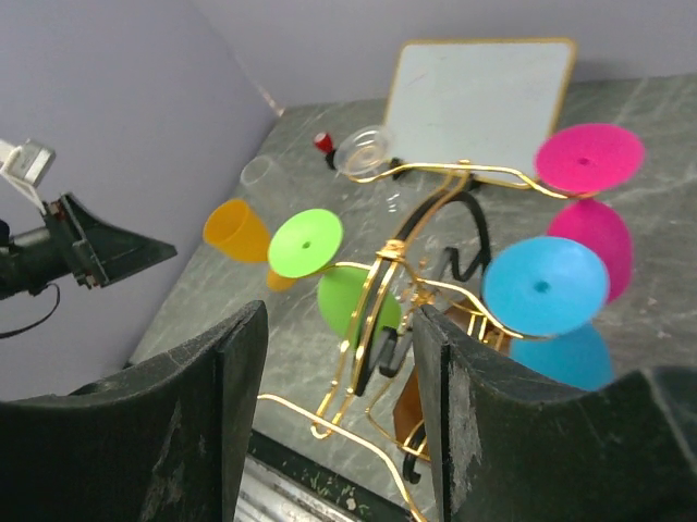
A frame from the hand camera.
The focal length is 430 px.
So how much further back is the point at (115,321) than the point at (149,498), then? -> Approximately 78.7 centimeters
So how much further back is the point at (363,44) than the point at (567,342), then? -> Approximately 49.5 centimeters
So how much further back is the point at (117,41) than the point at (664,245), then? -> Approximately 26.1 centimeters
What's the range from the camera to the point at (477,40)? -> Approximately 66.4 centimeters
